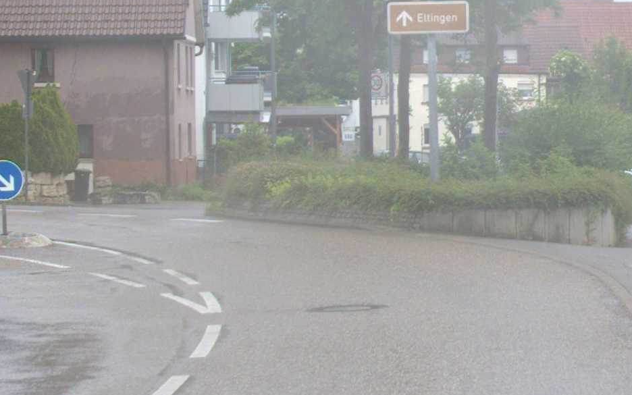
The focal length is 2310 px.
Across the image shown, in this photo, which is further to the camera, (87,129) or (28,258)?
(87,129)

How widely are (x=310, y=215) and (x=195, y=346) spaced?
21.2m

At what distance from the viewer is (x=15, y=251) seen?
3309cm

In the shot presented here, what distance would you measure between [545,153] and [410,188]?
3753 mm

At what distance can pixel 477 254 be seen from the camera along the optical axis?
97.5 feet

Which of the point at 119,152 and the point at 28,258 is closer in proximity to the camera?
the point at 28,258

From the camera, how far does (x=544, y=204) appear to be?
3579cm

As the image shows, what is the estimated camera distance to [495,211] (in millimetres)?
35674

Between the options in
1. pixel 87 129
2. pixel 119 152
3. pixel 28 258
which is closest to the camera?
pixel 28 258

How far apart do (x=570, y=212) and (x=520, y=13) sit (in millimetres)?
9047

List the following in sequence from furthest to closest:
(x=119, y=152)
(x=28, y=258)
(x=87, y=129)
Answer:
(x=119, y=152) → (x=87, y=129) → (x=28, y=258)

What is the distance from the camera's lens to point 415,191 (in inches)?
1446

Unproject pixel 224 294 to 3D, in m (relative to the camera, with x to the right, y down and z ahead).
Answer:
(-0.94, 0.99, 23.93)

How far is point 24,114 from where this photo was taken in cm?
6096

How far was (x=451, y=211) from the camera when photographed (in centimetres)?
3566

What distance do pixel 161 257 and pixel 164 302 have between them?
778 centimetres

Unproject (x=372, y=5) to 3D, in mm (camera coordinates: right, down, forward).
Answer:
(1093, -3704, 44934)

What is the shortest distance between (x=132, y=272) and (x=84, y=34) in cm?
4489

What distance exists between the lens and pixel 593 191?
36.3 m

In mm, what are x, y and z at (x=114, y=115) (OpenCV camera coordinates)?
(-6272, -2532, 72502)

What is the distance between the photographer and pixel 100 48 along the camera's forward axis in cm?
7246

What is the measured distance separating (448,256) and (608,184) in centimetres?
815
